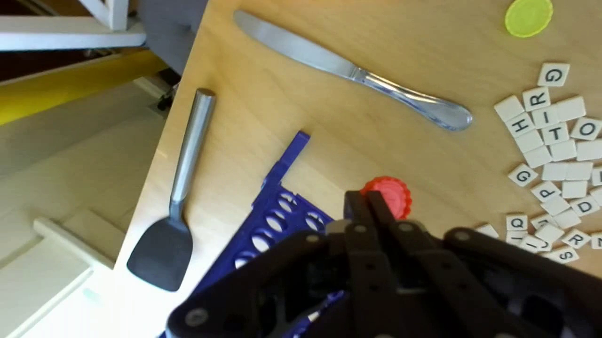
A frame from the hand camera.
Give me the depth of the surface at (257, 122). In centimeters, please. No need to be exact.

40 cm.

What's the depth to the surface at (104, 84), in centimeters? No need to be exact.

96 cm.

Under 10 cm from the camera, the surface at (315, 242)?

No.

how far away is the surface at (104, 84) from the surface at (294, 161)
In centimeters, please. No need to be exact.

81 cm.

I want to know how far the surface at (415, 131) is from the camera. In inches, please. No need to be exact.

14 in.

